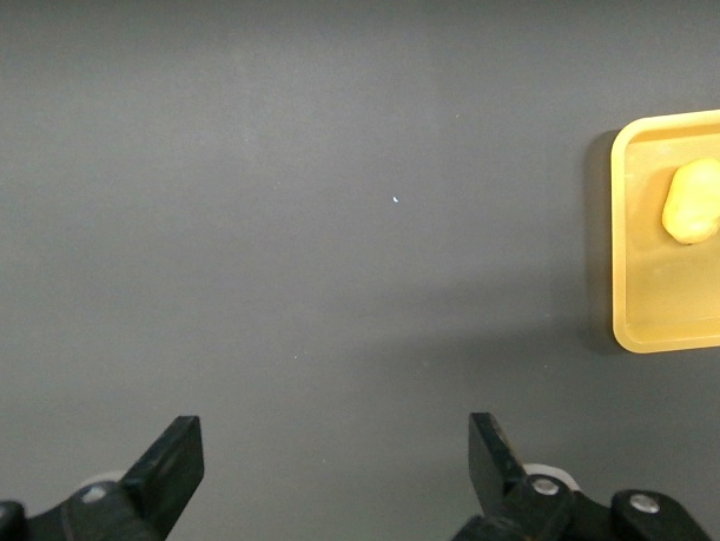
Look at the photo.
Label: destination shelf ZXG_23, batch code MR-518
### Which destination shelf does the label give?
Shelf ZXG_23

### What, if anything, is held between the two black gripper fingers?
The gripper isn't holding anything.

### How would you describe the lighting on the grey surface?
The lighting is dim and soft, with gentle shadows on the surface.

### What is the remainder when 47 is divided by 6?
The remainder is 5

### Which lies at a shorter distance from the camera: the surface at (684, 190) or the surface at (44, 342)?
The closer one is the surface at (684, 190).

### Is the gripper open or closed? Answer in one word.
Open

